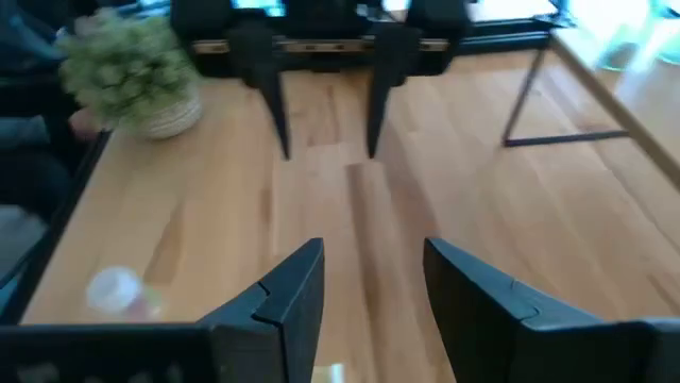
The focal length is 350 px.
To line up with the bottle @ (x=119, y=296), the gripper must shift left.
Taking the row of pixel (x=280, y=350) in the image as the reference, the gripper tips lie above it.
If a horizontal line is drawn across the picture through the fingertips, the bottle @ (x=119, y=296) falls below it.
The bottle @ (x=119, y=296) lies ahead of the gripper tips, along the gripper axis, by 0.124 meters.
